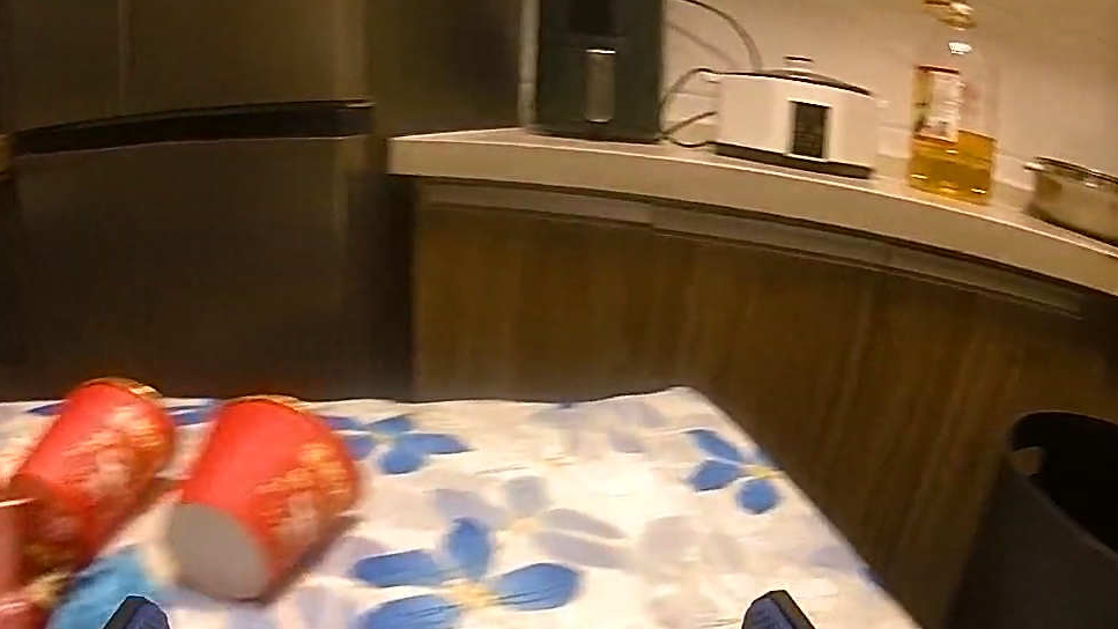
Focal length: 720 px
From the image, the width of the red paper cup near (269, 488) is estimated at 2.6 inches.
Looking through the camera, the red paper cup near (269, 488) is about 11.4 inches away.
